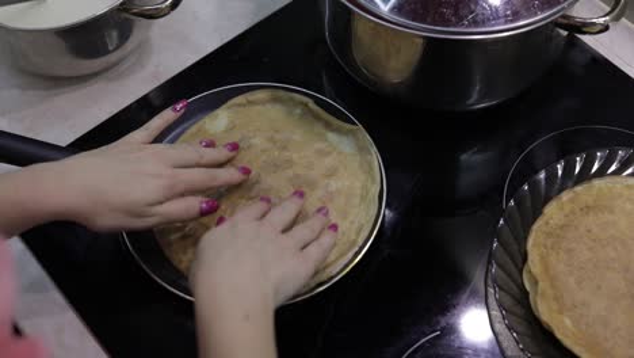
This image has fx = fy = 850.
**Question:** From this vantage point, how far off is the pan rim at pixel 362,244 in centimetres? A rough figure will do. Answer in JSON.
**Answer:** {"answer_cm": 82}

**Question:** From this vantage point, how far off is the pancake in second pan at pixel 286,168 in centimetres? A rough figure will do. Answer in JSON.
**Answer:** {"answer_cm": 86}

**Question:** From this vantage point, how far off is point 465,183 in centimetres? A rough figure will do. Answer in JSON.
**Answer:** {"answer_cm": 89}

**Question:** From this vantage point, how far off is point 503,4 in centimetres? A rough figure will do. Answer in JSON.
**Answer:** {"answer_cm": 77}

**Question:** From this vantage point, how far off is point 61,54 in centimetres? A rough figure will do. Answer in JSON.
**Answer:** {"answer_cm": 90}

